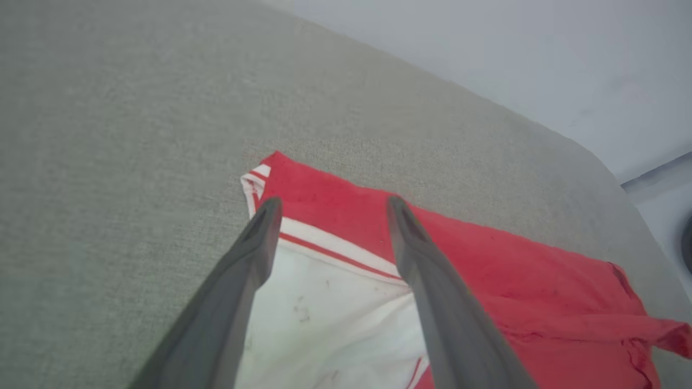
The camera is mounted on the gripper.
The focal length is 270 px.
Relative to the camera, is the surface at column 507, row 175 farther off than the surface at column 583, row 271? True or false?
true
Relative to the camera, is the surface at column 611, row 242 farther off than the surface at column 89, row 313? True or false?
true
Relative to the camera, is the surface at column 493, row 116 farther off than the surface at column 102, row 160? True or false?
true
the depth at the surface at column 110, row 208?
5.9 in
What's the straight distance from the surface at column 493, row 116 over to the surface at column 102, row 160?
18.5 in
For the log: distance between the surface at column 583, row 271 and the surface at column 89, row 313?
16.0 in
